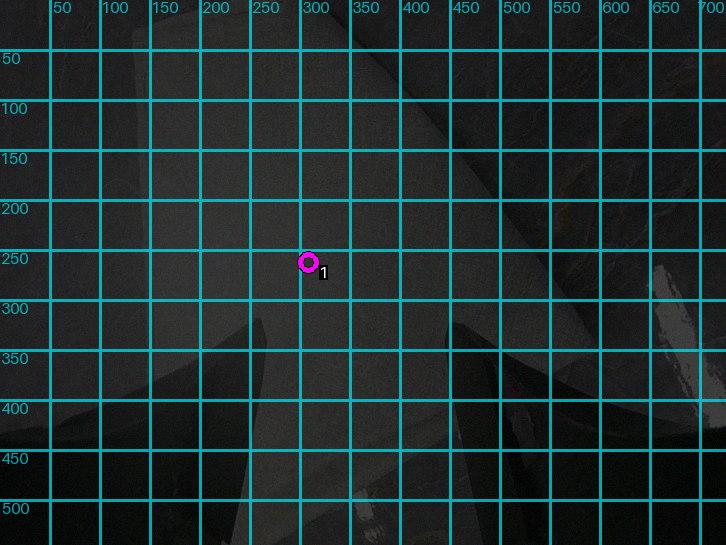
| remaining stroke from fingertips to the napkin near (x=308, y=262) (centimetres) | 10.2 |
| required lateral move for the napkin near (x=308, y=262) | left |
